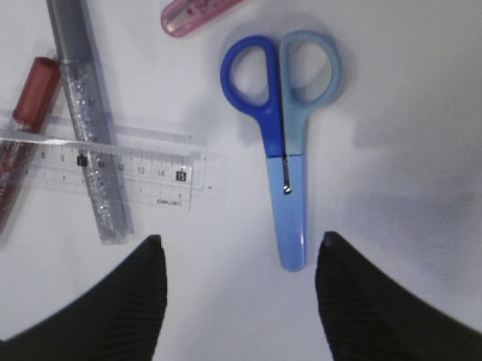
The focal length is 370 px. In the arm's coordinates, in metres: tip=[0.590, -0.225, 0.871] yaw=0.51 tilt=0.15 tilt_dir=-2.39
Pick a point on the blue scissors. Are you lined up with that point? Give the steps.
Blue scissors: at (284, 144)
Where the gripper would land: (257, 153)
Gap right in the image ≈ 0.013 m
Gap up in the image ≈ 0.007 m
Image right, in the arm's axes = (cos(yaw), sin(yaw)) = (cos(0.51), sin(0.51)) = (0.873, 0.488)
Image up, in the arm's axes = (-sin(yaw), cos(yaw)) = (-0.488, 0.873)
Move = gap right × image right + gap up × image up = 0.013 × (0.873, 0.488) + 0.007 × (-0.488, 0.873) = (0.008, 0.012) m
New position = tip + move = (0.590, -0.225) + (0.008, 0.012) = (0.598, -0.213) m
Distance to move = √(0.008² + 0.012²) = 0.014 m
Lined up (within 0.02 m)? 0.014 < 0.02, so yes
